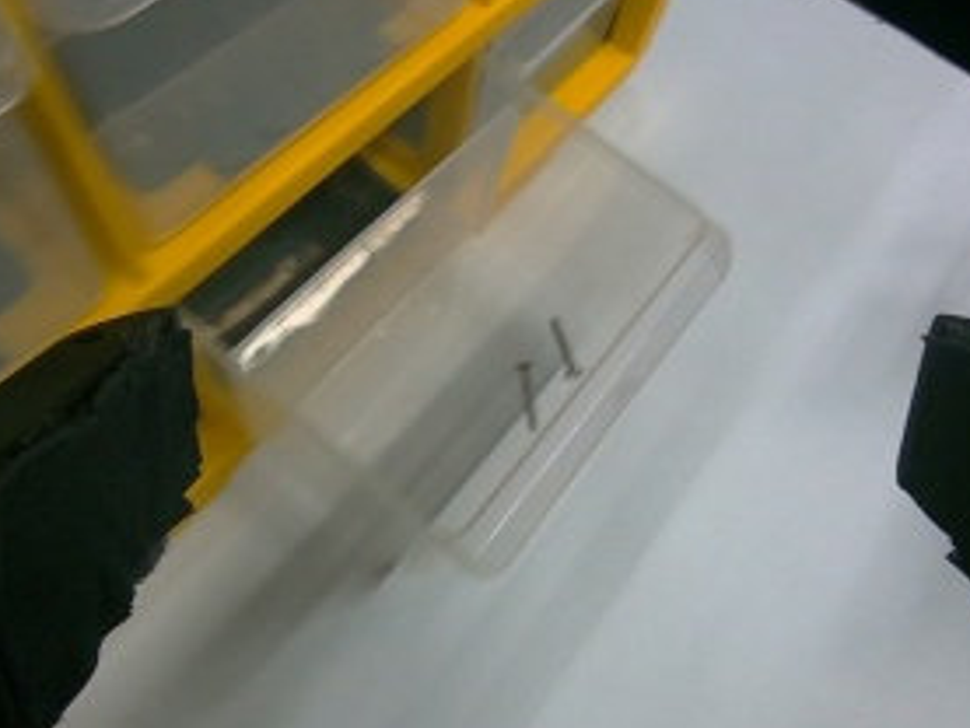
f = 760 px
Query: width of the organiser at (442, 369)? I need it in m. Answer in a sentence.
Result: A grasp on the organiser at (442, 369) requires a jaw opening of about 0.080 m.
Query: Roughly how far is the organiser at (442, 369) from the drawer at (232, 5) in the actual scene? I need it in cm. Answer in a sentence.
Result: The Euclidean distance from the organiser at (442, 369) to the drawer at (232, 5) measures 17.5 cm.
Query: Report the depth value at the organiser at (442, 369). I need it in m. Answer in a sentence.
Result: The z-distance from the camera to the organiser at (442, 369) is 0.294 m.
